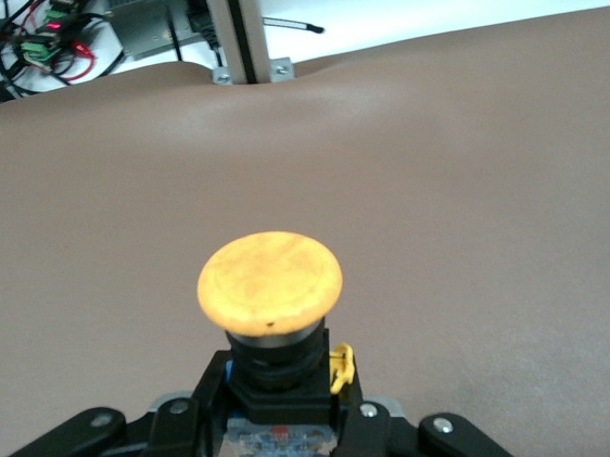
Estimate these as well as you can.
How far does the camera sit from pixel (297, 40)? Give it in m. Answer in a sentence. Pixel (297, 40) lies at roughly 0.452 m from the camera.
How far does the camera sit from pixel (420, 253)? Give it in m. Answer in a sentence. Pixel (420, 253) lies at roughly 0.310 m from the camera.
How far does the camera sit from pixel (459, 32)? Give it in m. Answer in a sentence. Pixel (459, 32) lies at roughly 0.424 m from the camera.
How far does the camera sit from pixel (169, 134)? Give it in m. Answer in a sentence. Pixel (169, 134) lies at roughly 0.388 m from the camera.
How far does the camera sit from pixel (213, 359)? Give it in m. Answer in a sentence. Pixel (213, 359) lies at roughly 0.153 m from the camera.
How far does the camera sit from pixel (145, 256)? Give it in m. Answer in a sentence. Pixel (145, 256) lies at roughly 0.328 m from the camera.
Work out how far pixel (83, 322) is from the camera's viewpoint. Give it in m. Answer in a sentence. Measured from the camera, pixel (83, 322) is 0.306 m away.
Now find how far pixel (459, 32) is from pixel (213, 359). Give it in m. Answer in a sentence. A straight line from pixel (213, 359) to pixel (459, 32) would be 0.413 m long.
